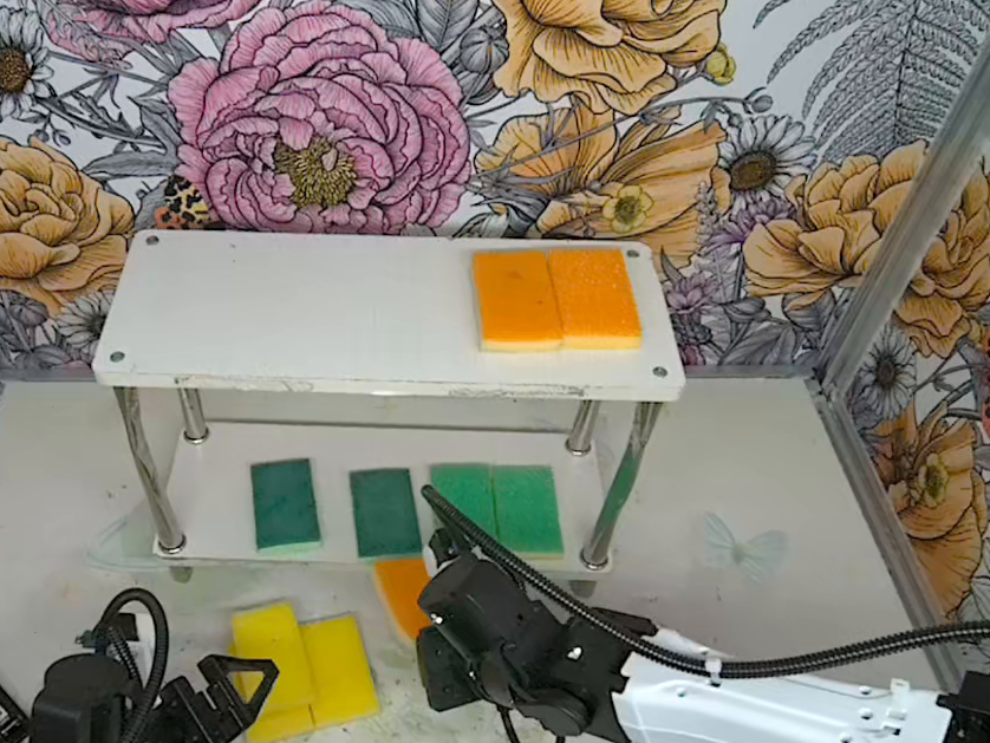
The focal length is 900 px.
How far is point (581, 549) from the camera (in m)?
0.973
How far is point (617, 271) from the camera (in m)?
0.819
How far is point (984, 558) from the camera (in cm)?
99.3
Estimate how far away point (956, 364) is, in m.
1.047
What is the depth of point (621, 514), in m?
0.895
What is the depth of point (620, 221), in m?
1.109
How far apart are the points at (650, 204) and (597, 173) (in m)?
0.083
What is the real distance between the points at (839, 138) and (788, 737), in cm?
80.1
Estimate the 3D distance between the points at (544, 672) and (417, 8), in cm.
68.3
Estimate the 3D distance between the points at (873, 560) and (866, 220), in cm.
41.9
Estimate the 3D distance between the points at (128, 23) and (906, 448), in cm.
104.8
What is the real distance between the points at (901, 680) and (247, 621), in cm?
63.8
